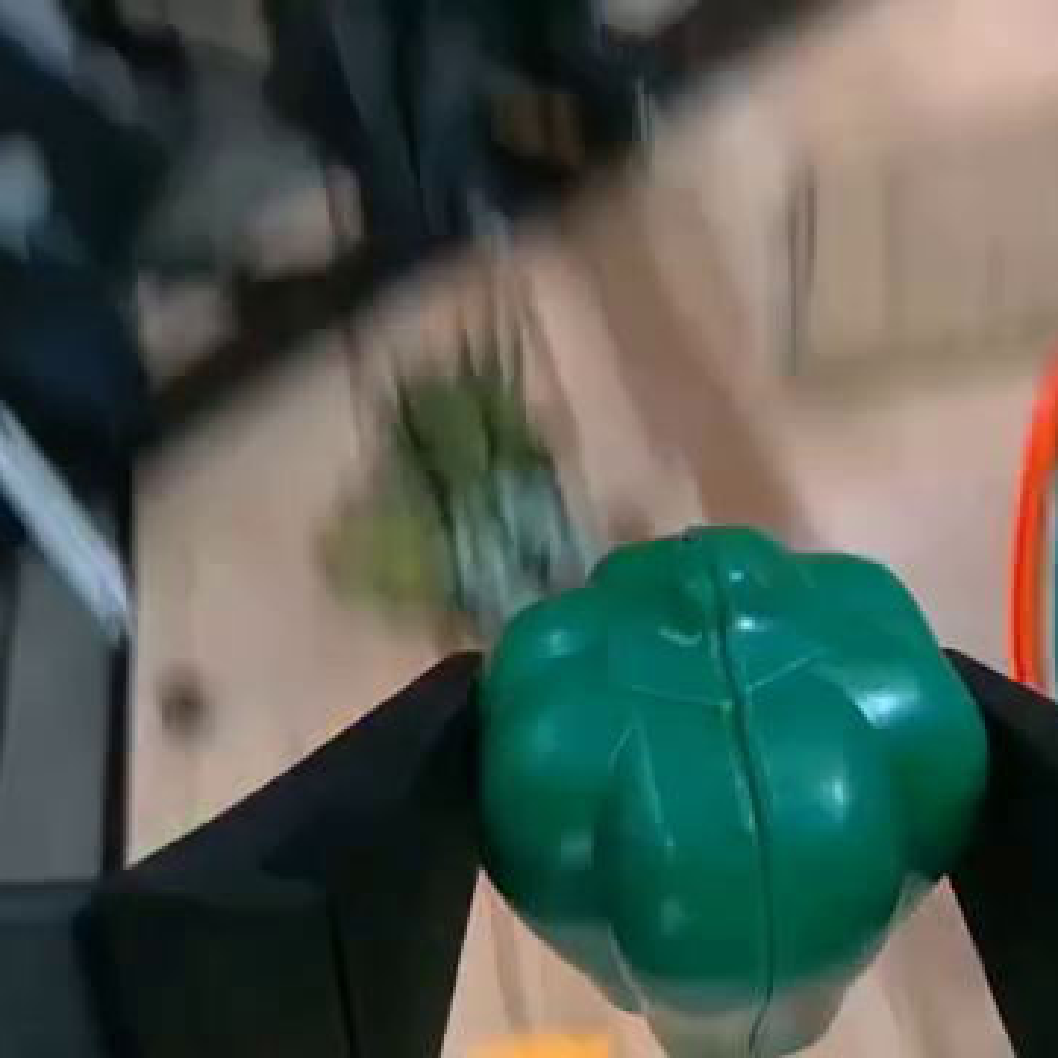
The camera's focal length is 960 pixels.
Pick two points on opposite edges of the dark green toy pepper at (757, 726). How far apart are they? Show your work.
Real size ~ 4.9 cm
Endpoints: (555, 952), (893, 576)
Size in the image = sqrt((893 - 555)**2 + (952 - 576)**2) = 506 px
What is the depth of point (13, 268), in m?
0.508
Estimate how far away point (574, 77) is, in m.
0.520
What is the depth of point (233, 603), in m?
0.543
